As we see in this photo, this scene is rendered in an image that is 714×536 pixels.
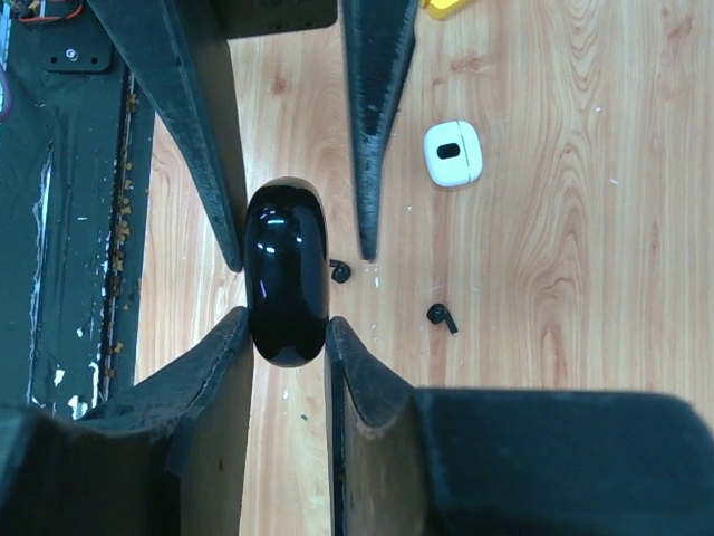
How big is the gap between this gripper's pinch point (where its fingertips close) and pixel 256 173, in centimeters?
30.5

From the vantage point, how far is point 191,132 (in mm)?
115

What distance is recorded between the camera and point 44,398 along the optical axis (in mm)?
407

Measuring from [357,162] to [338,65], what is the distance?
1.145ft

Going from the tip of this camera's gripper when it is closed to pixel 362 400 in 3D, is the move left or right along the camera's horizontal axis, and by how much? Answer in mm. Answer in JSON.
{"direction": "right", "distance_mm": 22}

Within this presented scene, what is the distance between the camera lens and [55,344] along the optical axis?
1.346 feet

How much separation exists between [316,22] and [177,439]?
14.0 cm

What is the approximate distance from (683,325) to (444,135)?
0.832 feet

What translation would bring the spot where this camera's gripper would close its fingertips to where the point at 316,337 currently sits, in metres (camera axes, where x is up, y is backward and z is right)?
(-0.002, 0.019, 0.010)

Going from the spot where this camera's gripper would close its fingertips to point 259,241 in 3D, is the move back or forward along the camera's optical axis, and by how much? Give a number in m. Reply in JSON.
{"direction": "back", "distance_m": 0.026}

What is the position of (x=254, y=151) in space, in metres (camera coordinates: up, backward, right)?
(0.106, -0.428, -0.093)

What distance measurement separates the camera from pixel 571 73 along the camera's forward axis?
1.435ft

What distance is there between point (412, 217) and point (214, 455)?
0.362 metres

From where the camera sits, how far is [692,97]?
0.437 metres

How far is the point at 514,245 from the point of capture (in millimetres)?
426

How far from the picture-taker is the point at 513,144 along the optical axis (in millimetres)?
432

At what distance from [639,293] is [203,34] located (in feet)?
1.376

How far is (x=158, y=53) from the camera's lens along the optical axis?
0.104 m

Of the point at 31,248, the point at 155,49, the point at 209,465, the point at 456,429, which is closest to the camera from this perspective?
the point at 456,429

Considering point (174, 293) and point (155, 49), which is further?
point (174, 293)

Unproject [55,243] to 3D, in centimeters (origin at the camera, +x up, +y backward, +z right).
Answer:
(2.2, -41.6, -28.0)

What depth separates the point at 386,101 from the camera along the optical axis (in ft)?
0.380

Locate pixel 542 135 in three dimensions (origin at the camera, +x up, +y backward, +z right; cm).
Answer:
(11.5, -43.3, 16.0)

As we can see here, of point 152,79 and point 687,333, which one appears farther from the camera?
point 687,333

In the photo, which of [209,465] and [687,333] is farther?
[687,333]

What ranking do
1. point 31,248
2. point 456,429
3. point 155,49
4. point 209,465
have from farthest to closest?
1. point 31,248
2. point 155,49
3. point 209,465
4. point 456,429

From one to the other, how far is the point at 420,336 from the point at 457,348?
33 mm
